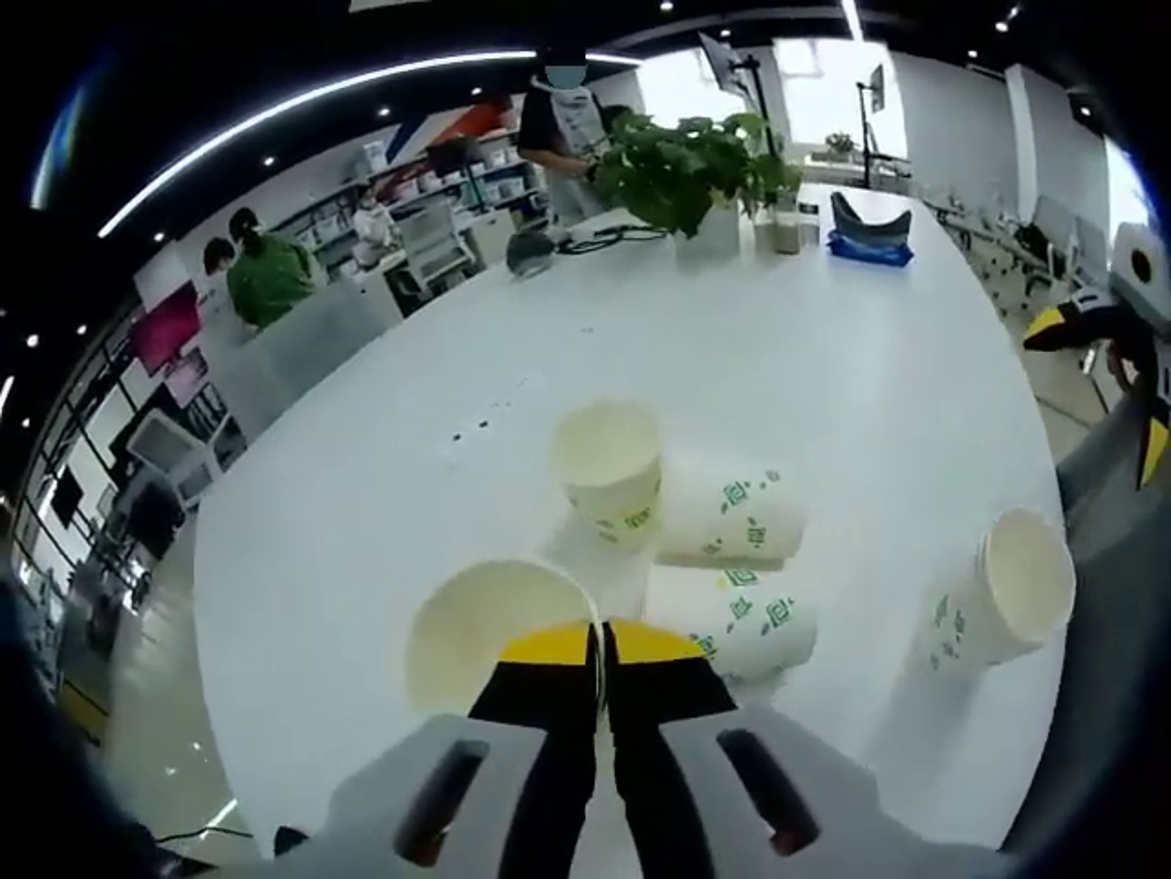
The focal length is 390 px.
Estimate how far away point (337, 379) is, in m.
0.70
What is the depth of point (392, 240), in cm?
298.2
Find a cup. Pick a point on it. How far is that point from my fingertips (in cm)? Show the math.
Where the fingertips would meet: at (586, 587), depth ≈ 12.4 cm
Cup: at (604, 456), depth ≈ 21.7 cm
Ahead = object depth − fingertip depth = 21.7 − 12.4 = 9.3 cm
Right of the fingertips ≈ 0.8 cm
Down from the fingertips ≈ -4.0 cm
Total distance = √(ahead² + right² + down²) = √(9.3² + 0.8² + (-4.0)²) = 10.2 cm
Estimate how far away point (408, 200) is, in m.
4.05
